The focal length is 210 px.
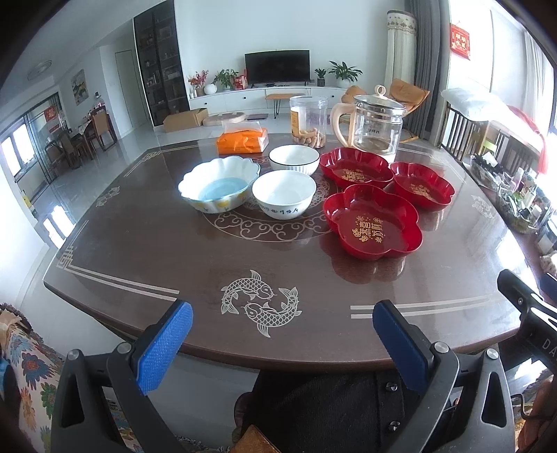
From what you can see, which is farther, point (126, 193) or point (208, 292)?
point (126, 193)

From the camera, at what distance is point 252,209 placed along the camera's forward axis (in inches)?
16.50

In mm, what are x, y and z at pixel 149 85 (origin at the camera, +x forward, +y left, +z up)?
(2263, 2106, 2454)

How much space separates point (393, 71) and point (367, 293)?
293.4cm

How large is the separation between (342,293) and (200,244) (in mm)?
252

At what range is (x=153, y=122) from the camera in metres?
2.75

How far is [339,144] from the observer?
0.63m

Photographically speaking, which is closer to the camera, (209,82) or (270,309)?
(270,309)

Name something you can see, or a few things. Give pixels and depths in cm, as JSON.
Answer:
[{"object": "scalloped blue-bottomed bowl", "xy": [219, 188], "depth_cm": 46.3}, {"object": "snack jar", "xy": [309, 118], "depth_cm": 54.6}, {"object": "orange packet", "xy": [243, 139], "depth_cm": 57.8}]

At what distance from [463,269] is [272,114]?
2911 millimetres

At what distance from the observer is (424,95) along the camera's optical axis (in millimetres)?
1401

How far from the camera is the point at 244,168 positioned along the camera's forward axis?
46.8 cm

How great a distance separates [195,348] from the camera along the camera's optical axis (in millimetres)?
241

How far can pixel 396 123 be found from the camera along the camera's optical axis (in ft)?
1.50

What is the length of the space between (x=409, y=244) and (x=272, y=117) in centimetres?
275.6

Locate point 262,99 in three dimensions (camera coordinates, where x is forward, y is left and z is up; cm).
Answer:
(245.3, 25.9, 189.3)

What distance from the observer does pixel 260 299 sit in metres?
0.29

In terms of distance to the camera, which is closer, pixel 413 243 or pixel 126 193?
pixel 413 243
